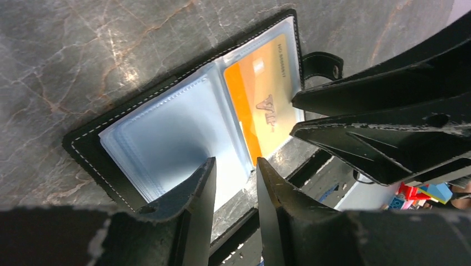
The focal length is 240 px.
Distance the end effector must still advance to come level with the orange credit card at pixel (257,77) (inches)?
Answer:
1.8
Relative to my fingertips, how far to the side is the card holder at pixel (106,146) (inches)?
Answer:
left 2.2
left or right for the orange credit card
Answer:
right
